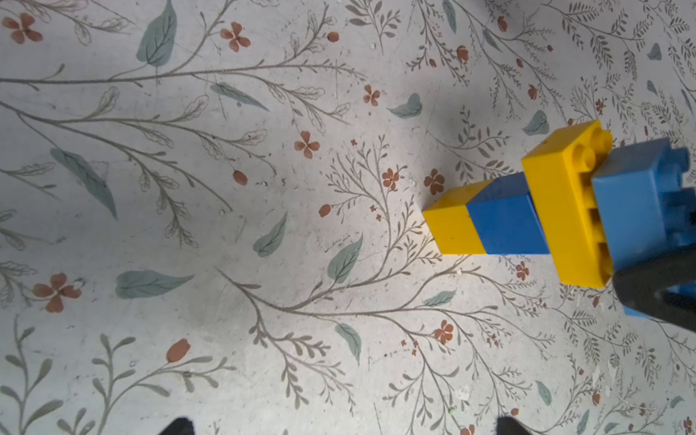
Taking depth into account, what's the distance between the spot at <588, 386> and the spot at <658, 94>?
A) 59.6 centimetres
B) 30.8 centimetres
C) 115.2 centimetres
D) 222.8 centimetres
B)
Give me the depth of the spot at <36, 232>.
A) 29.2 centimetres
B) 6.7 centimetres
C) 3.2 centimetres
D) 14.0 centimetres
D)
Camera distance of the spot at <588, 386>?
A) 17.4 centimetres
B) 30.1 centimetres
B)
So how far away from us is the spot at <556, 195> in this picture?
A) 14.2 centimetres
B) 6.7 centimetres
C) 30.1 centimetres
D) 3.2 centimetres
A)
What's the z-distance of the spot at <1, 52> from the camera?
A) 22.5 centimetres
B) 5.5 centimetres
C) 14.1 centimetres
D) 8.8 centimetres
C)
